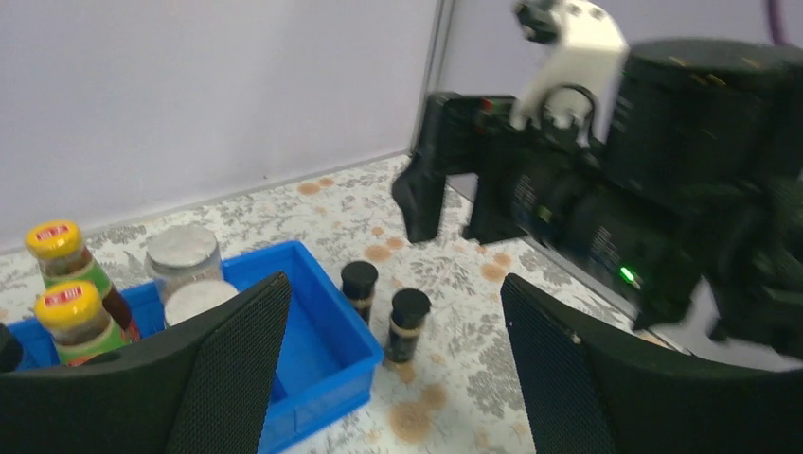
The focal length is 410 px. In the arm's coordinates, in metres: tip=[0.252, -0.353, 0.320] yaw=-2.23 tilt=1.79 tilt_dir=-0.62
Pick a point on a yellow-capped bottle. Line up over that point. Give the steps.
Yellow-capped bottle: pixel (71, 314)
Spot straight below the gripper: below the image
Gap right in the image ≈ -0.189 m
Gap up in the image ≈ 0.063 m
Image right, in the arm's axes = (cos(yaw), sin(yaw)) = (cos(-2.23), sin(-2.23)) = (-0.612, -0.790)
Image up, in the arm's axes = (-sin(yaw), cos(yaw)) = (0.790, -0.612)
Move = gap right × image right + gap up × image up = -0.189 × (-0.612, -0.790) + 0.063 × (0.790, -0.612) = (0.165, 0.111) m
New position = tip + move = (0.252, -0.353) + (0.165, 0.111) = (0.417, -0.242) m
Distance to move = √(0.165² + 0.111²) = 0.199 m
Lined up before the move (within 0.02 m)? 0.199 ≥ 0.02, so no
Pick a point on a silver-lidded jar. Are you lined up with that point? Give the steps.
Silver-lidded jar: pixel (182, 254)
Spot straight below the gripper: below the image
Gap right in the image ≈ -0.170 m
Gap up in the image ≈ 0.163 m
Image right, in the arm's axes = (cos(yaw), sin(yaw)) = (cos(-2.23), sin(-2.23)) = (-0.612, -0.790)
Image up, in the arm's axes = (-sin(yaw), cos(yaw)) = (0.790, -0.612)
Move = gap right × image right + gap up × image up = -0.170 × (-0.612, -0.790) + 0.163 × (0.790, -0.612) = (0.233, 0.035) m
New position = tip + move = (0.252, -0.353) + (0.233, 0.035) = (0.485, -0.318) m
Distance to move = √(0.233² + 0.035²) = 0.236 m
Lined up (within 0.02 m)? 0.236 ≥ 0.02, so no
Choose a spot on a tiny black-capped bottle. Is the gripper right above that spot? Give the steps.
Tiny black-capped bottle: pixel (358, 274)
Spot straight below the gripper: below the image
Gap right in the image ≈ -0.013 m
Gap up in the image ≈ 0.218 m
Image right, in the arm's axes = (cos(yaw), sin(yaw)) = (cos(-2.23), sin(-2.23)) = (-0.612, -0.790)
Image up, in the arm's axes = (-sin(yaw), cos(yaw)) = (0.790, -0.612)
Move = gap right × image right + gap up × image up = -0.013 × (-0.612, -0.790) + 0.218 × (0.790, -0.612) = (0.180, -0.123) m
New position = tip + move = (0.252, -0.353) + (0.180, -0.123) = (0.432, -0.476) m
Distance to move = √(0.180² + (-0.123)²) = 0.218 m
Lined up (within 0.02 m)? 0.218 ≥ 0.02, so no
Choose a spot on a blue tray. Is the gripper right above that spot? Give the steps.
Blue tray: pixel (330, 357)
Spot straight below the gripper: below the image
Gap right in the image ≈ -0.033 m
Gap up in the image ≈ 0.182 m
Image right, in the arm's axes = (cos(yaw), sin(yaw)) = (cos(-2.23), sin(-2.23)) = (-0.612, -0.790)
Image up, in the arm's axes = (-sin(yaw), cos(yaw)) = (0.790, -0.612)
Move = gap right × image right + gap up × image up = -0.033 × (-0.612, -0.790) + 0.182 × (0.790, -0.612) = (0.164, -0.085) m
New position = tip + move = (0.252, -0.353) + (0.164, -0.085) = (0.416, -0.438) m
Distance to move = √(0.164² + (-0.085)²) = 0.185 m
Lined up (within 0.02 m)? 0.185 ≥ 0.02, so no
